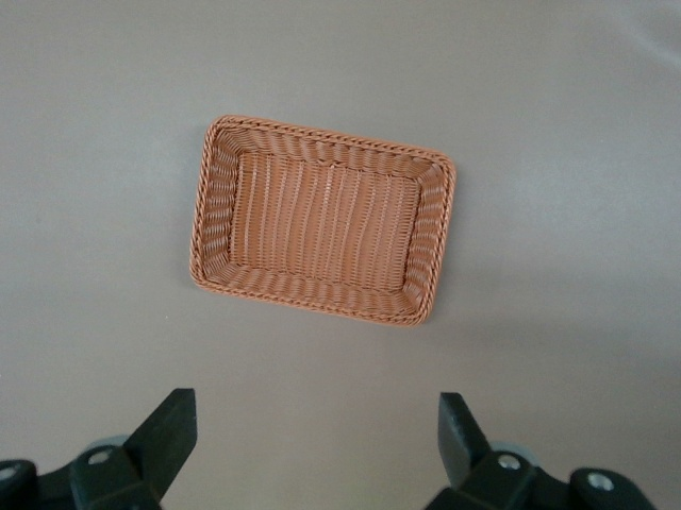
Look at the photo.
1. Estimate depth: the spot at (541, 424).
Roughly 65 centimetres.
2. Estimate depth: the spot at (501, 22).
Roughly 59 centimetres.
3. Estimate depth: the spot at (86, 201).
Roughly 64 centimetres.
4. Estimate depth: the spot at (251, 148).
Roughly 61 centimetres.
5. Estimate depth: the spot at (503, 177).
Roughly 61 centimetres.
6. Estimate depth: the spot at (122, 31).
Roughly 61 centimetres.
